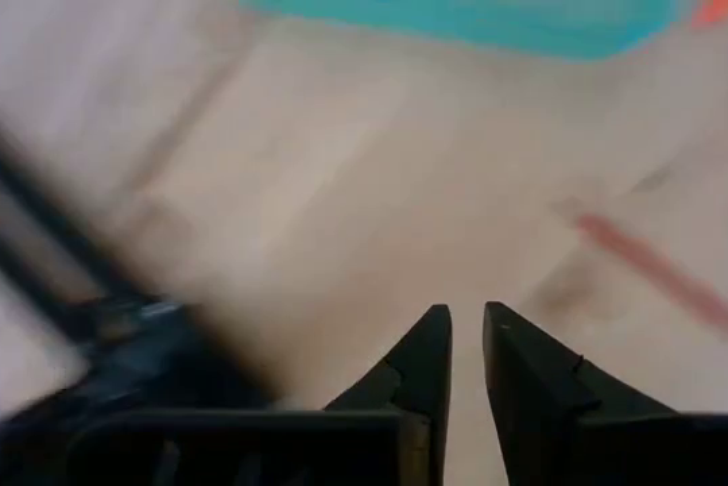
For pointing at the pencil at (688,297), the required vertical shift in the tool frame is down.
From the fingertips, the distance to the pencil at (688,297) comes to 0.21 m.
